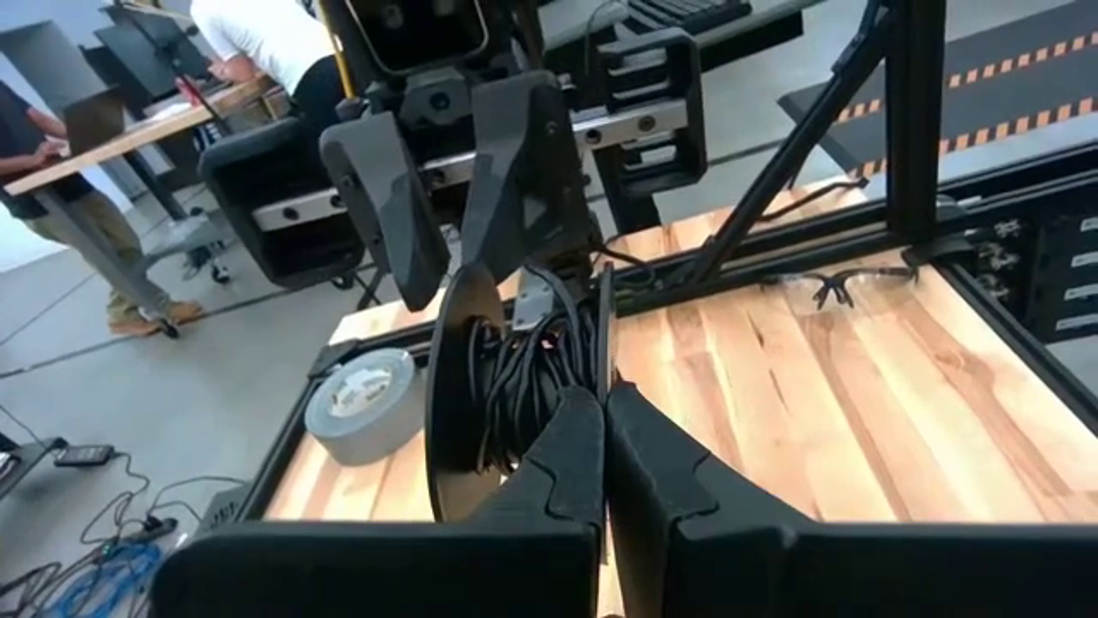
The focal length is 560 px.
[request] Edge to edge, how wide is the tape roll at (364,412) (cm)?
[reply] 12.4 cm.
